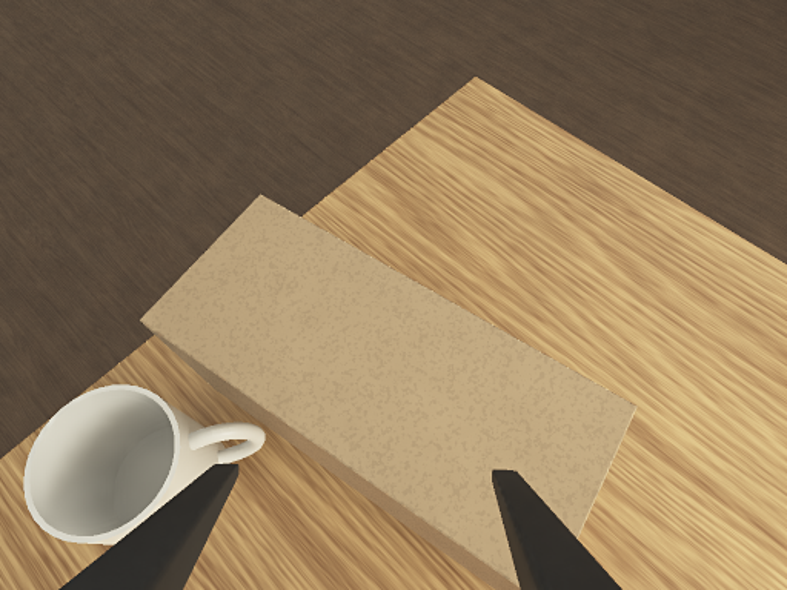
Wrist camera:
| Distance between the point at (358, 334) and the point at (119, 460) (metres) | 0.219 |
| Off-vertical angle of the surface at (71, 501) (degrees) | 0 |
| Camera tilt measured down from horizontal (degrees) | 63 |
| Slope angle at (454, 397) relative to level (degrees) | 0 |
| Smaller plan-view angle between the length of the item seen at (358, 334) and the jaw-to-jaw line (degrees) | 32 |
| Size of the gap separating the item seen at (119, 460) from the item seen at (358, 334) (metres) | 0.005 |
